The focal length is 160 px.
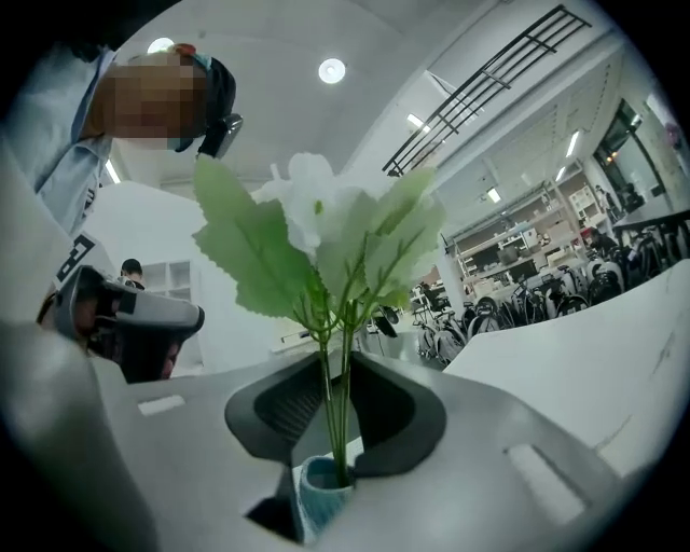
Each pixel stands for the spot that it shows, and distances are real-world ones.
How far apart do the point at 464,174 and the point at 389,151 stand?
3.664 meters

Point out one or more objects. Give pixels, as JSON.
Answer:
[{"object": "vase", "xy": [320, 484]}, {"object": "flowers", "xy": [322, 237]}]

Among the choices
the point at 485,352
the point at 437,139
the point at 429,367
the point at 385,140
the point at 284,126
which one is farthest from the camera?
the point at 385,140

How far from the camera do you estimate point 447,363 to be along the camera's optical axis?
1349mm

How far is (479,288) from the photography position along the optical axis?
2.351 meters

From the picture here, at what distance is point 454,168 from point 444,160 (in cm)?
20.3

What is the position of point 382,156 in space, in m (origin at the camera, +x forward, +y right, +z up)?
(4.881, 1.408, 4.007)

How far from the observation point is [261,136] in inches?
133.39

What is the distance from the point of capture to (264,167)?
4.395m

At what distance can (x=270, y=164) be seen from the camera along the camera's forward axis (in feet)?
14.246

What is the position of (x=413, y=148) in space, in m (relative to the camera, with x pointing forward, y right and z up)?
(2.648, 1.442, 2.490)

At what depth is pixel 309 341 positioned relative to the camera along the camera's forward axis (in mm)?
1541

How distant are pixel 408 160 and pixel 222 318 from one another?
4.152 m

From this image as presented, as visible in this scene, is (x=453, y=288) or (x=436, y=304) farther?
(x=436, y=304)

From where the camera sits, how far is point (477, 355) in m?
0.318

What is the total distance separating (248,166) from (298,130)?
6.347 ft

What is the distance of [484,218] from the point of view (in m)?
2.097

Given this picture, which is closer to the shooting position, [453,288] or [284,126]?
[453,288]
